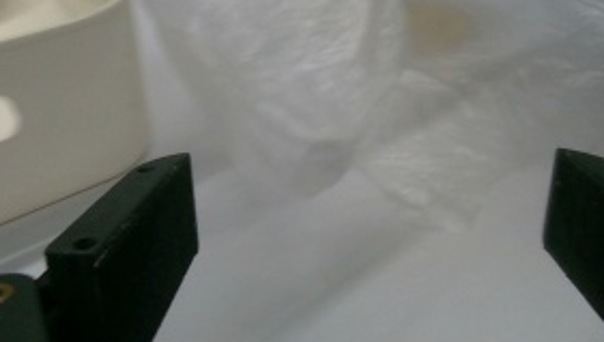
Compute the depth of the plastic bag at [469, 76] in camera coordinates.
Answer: approximately 12.5 in
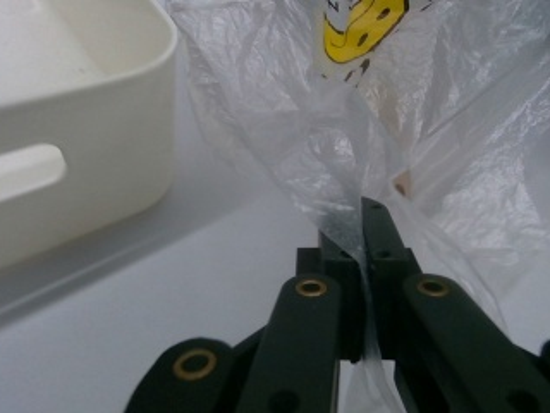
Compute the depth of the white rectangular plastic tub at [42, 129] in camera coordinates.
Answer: approximately 5.5 in
